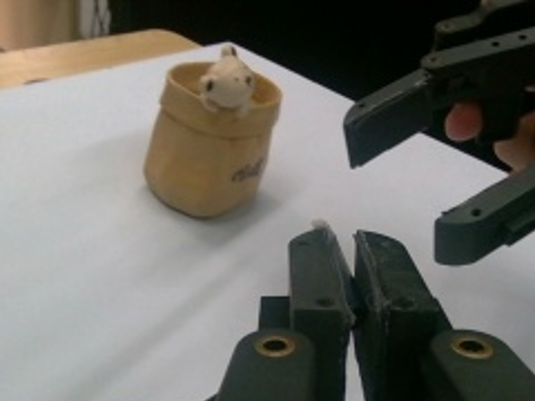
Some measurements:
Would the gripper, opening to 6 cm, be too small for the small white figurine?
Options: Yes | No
No
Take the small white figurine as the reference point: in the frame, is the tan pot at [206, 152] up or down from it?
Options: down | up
down
